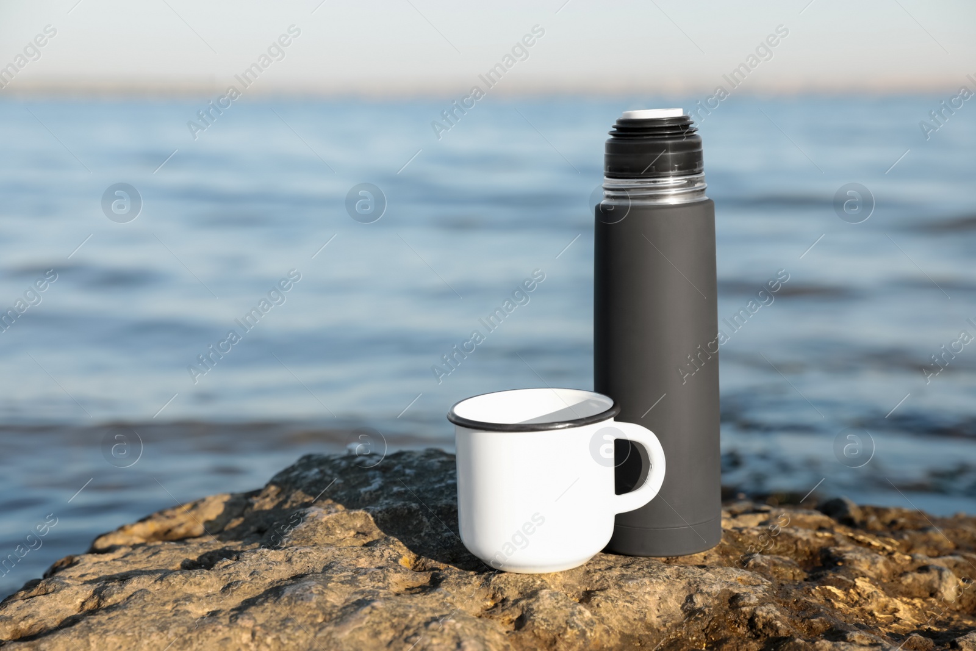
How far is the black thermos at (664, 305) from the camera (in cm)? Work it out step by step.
Opposite edges: (655, 108), (661, 555)
Real size across the view ≈ 23.5 cm
Size in pixels = √((661 - 655)² + (555 - 108)²) = 447 px
Focal length ≈ 2500 px
Depth = focal length × real size / size in pixels = 2500 × 23.5 / 447 = 131.4 cm
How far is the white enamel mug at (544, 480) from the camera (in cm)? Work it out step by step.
Opposite edges: (456, 477), (664, 477)
Real size across the view ≈ 10.5 cm
Size in pixels = 664 - 456 = 208 px
Depth = focal length × real size / size in pixels = 2500 × 10.5 / 208 = 126.2 cm
